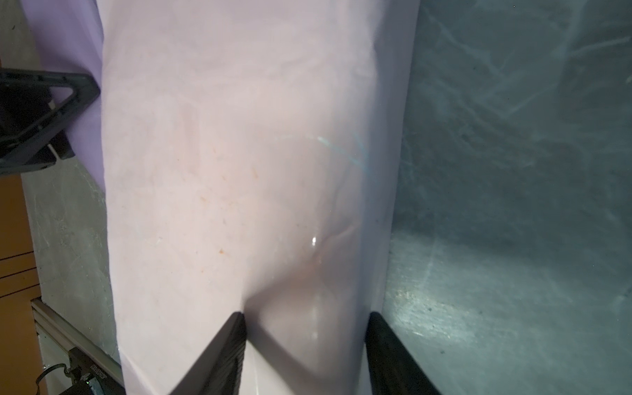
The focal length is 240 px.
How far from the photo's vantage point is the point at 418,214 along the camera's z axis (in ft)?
0.433

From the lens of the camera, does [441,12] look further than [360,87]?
Yes

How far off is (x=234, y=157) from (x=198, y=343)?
8.6 cm

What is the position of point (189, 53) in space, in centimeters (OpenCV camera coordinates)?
(-4.2, -4.4, 7.5)

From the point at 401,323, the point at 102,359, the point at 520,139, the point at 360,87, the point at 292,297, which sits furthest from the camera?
the point at 102,359

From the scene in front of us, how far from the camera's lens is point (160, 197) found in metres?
0.100

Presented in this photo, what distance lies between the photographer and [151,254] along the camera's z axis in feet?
0.368

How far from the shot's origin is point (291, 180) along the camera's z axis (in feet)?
0.222

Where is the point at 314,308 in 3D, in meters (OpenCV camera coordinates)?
(-0.001, 0.032, 0.075)

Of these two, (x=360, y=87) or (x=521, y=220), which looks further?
(x=521, y=220)

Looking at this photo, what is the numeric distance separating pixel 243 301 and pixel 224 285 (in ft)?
0.034

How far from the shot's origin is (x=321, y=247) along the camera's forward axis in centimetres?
7.0

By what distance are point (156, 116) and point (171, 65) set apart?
2.0 centimetres

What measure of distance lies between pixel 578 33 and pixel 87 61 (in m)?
0.302

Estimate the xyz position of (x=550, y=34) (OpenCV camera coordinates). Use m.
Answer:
(0.097, -0.063, 0.099)

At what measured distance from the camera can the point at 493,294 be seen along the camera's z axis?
4.85 inches

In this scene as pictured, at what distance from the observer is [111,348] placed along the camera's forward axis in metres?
0.348

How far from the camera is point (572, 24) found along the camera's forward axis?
0.096 meters

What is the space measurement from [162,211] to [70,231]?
408mm

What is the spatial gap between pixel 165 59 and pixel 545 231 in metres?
0.171

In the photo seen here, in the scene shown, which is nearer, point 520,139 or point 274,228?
point 274,228

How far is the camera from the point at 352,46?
0.180 feet

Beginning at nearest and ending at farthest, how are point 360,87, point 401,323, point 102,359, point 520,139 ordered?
point 360,87 → point 520,139 → point 401,323 → point 102,359
